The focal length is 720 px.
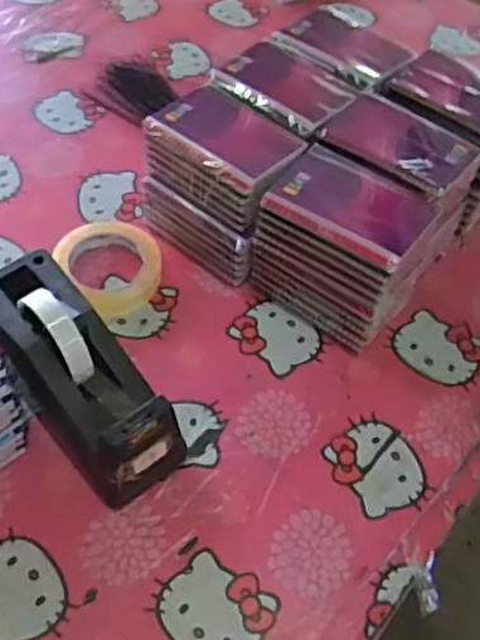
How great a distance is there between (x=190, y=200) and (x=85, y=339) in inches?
8.16

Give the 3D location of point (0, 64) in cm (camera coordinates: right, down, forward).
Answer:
(-31.2, -33.2, 92.0)

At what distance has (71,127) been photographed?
0.840 m

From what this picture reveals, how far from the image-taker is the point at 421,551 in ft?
1.834

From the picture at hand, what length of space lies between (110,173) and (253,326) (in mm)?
262

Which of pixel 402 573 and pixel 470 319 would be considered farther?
pixel 470 319

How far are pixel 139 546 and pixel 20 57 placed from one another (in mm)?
678

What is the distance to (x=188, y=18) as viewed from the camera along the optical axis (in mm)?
1010

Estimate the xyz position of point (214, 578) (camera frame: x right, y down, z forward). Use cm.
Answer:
(-2.0, 19.5, 53.9)

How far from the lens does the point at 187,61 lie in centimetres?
93.4

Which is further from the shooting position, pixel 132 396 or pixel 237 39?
pixel 237 39

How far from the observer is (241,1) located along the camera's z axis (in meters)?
1.028

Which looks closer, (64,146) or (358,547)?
(358,547)

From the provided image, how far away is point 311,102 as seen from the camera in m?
0.750

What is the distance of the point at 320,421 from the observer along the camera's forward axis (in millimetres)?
629

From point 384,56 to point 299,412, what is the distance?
0.407 metres

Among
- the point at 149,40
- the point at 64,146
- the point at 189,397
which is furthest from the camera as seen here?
the point at 149,40

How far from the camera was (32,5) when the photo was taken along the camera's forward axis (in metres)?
0.995

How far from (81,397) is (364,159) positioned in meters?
0.340

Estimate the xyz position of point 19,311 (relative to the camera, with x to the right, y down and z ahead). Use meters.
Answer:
(-0.174, -0.006, 0.555)

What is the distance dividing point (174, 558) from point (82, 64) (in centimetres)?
64.9

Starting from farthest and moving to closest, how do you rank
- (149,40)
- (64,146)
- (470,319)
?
(149,40) > (64,146) > (470,319)

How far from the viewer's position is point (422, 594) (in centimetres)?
53.7
